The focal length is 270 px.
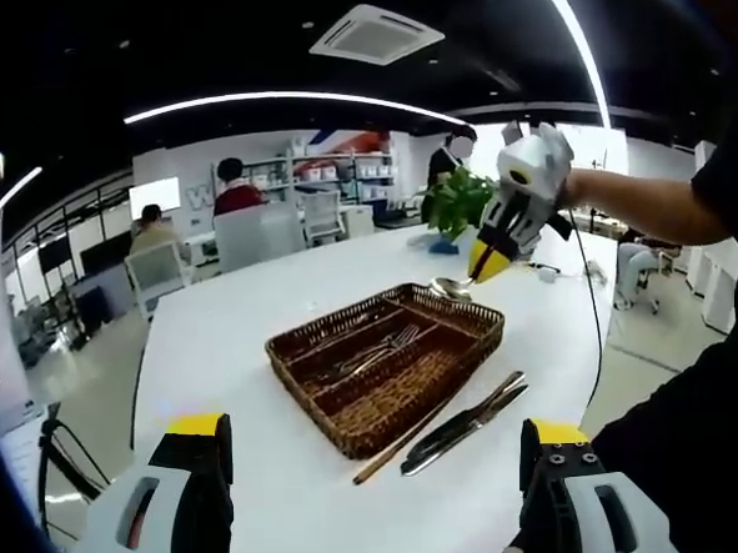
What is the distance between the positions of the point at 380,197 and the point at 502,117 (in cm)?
306.3

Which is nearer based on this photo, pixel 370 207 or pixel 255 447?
pixel 255 447

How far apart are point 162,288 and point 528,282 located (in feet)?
7.505

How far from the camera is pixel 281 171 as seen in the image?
15.282 feet

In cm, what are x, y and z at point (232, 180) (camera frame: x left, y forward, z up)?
(115.6, 192.4, 82.8)

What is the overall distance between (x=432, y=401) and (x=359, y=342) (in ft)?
0.556

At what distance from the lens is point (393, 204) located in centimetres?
535.1

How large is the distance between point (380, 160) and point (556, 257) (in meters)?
5.069

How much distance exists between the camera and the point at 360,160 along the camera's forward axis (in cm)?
514.1

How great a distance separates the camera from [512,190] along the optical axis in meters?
0.273

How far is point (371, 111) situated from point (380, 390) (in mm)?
5463

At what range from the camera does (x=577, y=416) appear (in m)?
0.235

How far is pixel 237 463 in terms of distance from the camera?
23.5 cm

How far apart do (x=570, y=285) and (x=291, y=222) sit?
120.6cm

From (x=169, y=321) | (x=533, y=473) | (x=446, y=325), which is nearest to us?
(x=533, y=473)

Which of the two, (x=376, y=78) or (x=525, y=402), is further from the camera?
(x=376, y=78)

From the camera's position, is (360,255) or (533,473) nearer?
(533,473)

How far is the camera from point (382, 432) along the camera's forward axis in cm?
25.2

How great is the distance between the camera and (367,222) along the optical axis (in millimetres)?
3094

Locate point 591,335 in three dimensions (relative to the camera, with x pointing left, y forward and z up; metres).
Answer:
(-0.457, 0.390, -0.113)

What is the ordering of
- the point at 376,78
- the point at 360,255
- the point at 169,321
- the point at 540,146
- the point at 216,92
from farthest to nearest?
1. the point at 376,78
2. the point at 216,92
3. the point at 360,255
4. the point at 169,321
5. the point at 540,146

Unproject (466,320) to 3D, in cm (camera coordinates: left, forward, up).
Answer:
(-19.1, 48.8, -8.5)

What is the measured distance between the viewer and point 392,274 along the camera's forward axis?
2.700ft
